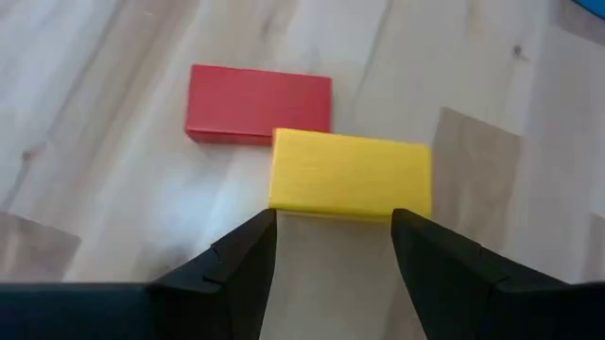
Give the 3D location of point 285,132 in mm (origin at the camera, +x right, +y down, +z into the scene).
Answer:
(-7, -15, 118)

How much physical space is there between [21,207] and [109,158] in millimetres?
36

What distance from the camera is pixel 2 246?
0.116 meters

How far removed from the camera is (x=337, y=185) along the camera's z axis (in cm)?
11.6

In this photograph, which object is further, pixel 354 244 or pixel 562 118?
pixel 562 118

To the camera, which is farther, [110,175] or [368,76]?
[368,76]

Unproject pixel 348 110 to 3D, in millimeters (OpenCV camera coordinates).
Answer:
(20, -30, 146)

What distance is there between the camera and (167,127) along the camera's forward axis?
13.3 cm

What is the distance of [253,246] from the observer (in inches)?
2.97

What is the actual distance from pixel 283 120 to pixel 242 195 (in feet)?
0.120

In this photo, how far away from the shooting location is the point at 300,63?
147mm

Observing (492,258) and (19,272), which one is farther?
(19,272)

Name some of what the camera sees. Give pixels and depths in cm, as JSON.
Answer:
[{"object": "red block", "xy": [259, 104], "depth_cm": 12.6}, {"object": "yellow block", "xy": [350, 175], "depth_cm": 11.8}]

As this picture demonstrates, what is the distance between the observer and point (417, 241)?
8.4cm

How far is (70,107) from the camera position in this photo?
0.422ft

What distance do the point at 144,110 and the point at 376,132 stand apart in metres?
0.105

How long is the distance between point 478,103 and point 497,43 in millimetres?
39

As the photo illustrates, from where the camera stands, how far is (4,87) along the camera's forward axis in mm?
126
